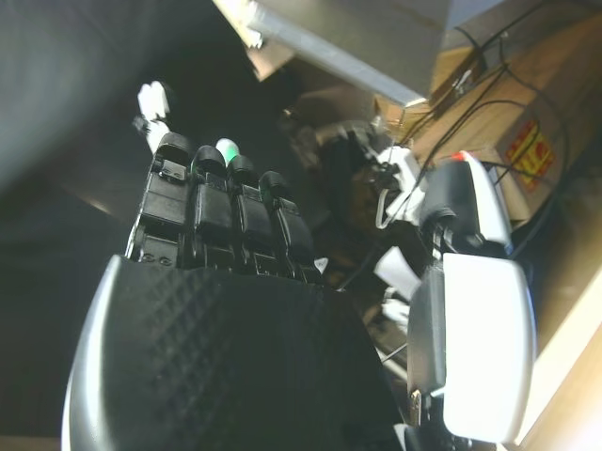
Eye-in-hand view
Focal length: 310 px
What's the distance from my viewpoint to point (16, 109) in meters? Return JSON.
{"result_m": 0.557}

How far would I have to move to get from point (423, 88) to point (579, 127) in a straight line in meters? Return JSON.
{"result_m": 0.574}

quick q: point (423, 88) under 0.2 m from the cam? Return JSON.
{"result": false}

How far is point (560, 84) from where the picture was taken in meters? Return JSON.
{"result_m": 0.591}

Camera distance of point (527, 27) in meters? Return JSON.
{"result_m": 0.763}

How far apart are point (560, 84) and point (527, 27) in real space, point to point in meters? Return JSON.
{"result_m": 0.301}

